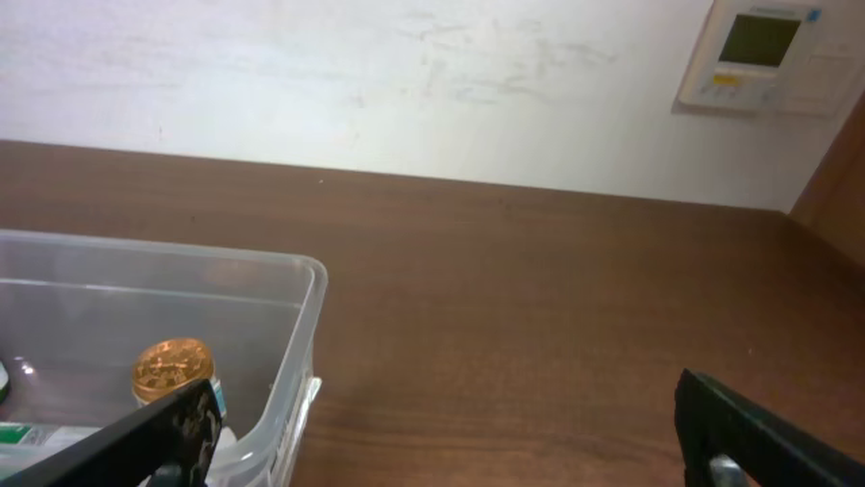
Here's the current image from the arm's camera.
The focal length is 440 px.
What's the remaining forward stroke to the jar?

11.6 centimeters

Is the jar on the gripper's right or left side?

left

